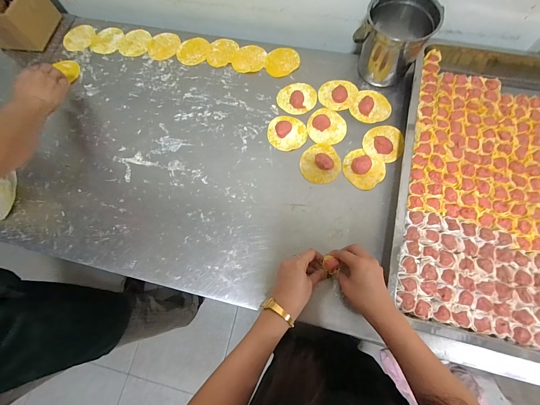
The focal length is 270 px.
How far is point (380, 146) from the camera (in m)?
0.556
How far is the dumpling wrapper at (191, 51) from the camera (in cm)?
67.2
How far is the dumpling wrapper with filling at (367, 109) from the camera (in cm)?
58.5
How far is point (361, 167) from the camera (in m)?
0.538
